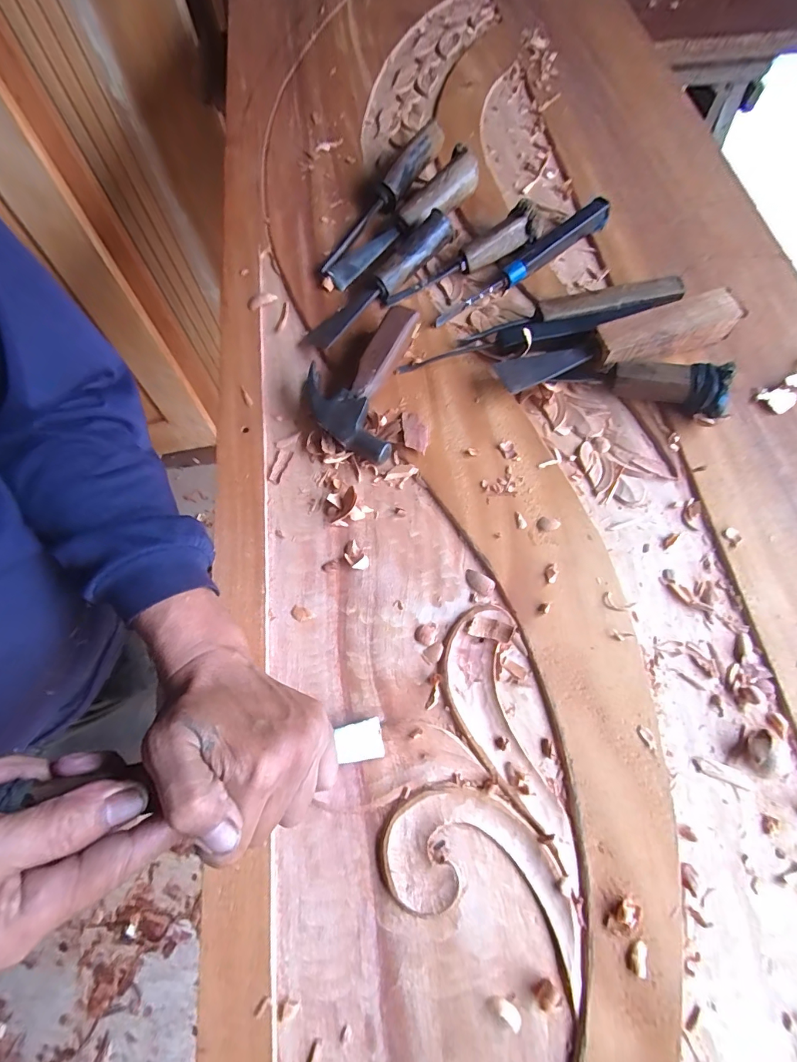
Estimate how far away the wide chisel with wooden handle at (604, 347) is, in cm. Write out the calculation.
Edges: (501, 384), (740, 305)
Actual span: about 23.0 cm
Span in pixels = sqrt((740 - 501)^2 + (384 - 305)^2) = 252 px
Focal length: about 430 px
Distance = focal length * actual span / span in pixels = 430 * 23.0 / 252 = 39.2 cm
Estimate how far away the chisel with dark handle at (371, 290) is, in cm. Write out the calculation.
Edges: (314, 348), (447, 218)
Actual span: about 18.9 cm
Span in pixels = sqrt((447 - 314)^2 + (348 - 218)^2) = 186 px
Distance = focal length * actual span / span in pixels = 430 * 18.9 / 186 = 43.7 cm
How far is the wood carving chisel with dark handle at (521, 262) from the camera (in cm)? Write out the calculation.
Edges: (436, 327), (610, 206)
Actual span: about 21.9 cm
Span in pixels = sqrt((610 - 436)^2 + (327 - 206)^2) = 212 px
Distance = focal length * actual span / span in pixels = 430 * 21.9 / 212 = 44.4 cm
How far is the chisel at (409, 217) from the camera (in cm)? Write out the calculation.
Edges: (338, 290), (476, 159)
Actual span: about 20.5 cm
Span in pixels = sqrt((476 - 338)^2 + (290 - 159)^2) = 190 px
Distance = focal length * actual span / span in pixels = 430 * 20.5 / 190 = 46.4 cm
